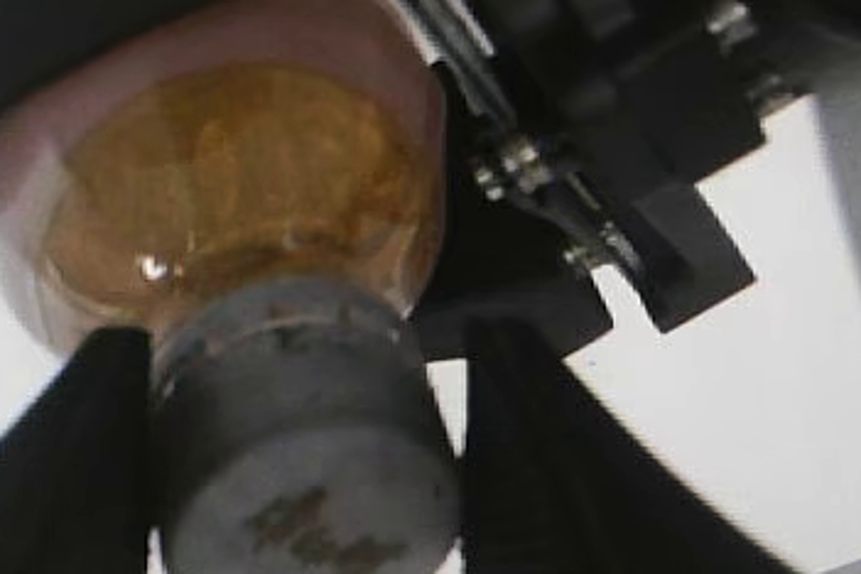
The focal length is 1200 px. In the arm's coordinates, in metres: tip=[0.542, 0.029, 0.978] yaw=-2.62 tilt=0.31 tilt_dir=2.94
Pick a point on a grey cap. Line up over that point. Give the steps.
Grey cap: pixel (307, 469)
Where the gripper would land: (315, 418)
Gap right in the picture ≈ -0.004 m
Gap up in the picture ≈ 0.006 m (as if seen from straight overhead; perspective puts the point's pixel below the landing spot)
Picture right, in the arm's axes = (cos(yaw), sin(yaw)) = (cos(-2.62), sin(-2.62)) = (-0.867, -0.498)
Picture up, in the arm's axes = (-sin(yaw), cos(yaw)) = (0.498, -0.867)
Move = gap right × picture right + gap up × picture up = -0.004 × (-0.867, -0.498) + 0.006 × (0.498, -0.867) = (0.006, -0.003) m
New position = tip + move = (0.542, 0.029) + (0.006, -0.003) = (0.548, 0.026) m
Length of the move = √(0.006² + (-0.003)²) = 0.007 m
Lined up to begin with (within 0.02 m)? 0.007 < 0.02, so yes
